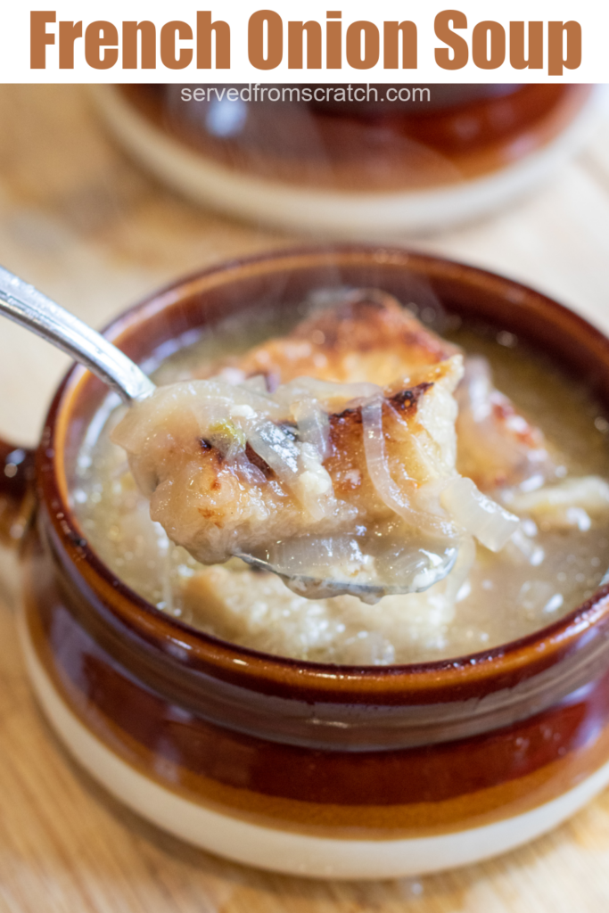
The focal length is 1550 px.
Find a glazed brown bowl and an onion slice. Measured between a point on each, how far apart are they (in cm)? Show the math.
Glazed brown bowl: pixel (350, 150), depth: about 39.7 cm
Onion slice: pixel (385, 478), depth: about 27.5 cm
Difference across the image: about 8.3 cm
Depth difference = 39.7 - 27.5 = 12.2 cm
Distance = sqrt(difference across the image^2 + depth difference^2) = sqrt(8.3^2 + 12.2^2) = 14.8 cm
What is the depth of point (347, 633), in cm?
29.3
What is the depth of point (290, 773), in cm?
28.0
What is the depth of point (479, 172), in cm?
40.5
